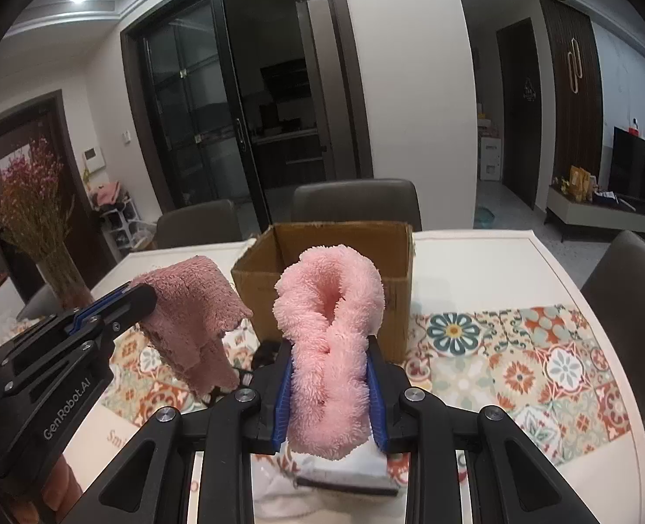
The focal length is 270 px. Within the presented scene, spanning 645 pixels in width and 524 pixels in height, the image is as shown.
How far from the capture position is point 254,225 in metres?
1.905

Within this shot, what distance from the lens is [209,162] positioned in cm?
165.9

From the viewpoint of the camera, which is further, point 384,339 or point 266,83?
point 266,83

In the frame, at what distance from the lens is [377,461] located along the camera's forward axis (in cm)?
24.2

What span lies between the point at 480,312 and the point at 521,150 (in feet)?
10.048

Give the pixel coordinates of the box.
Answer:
(347, 239)

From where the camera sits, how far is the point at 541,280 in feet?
1.401

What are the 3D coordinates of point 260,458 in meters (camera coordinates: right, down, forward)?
(-0.080, 0.243, 0.264)

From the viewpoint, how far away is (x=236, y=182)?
1.726 meters

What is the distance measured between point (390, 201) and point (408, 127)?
0.772 metres

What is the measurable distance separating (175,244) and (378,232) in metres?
0.784

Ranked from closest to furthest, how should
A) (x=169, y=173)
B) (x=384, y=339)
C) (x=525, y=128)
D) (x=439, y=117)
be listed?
(x=384, y=339) → (x=439, y=117) → (x=169, y=173) → (x=525, y=128)

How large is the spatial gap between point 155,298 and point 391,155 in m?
1.409

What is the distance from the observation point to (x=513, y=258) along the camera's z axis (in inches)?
19.85

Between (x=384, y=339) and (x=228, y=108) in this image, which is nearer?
(x=384, y=339)

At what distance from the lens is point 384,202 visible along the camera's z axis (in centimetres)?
72.7

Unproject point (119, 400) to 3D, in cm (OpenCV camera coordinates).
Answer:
(-38.3, 25.2, 34.6)

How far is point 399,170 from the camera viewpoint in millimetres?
1368

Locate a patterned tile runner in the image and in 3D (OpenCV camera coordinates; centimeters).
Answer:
(521,357), at (30.0, 14.1, 30.6)
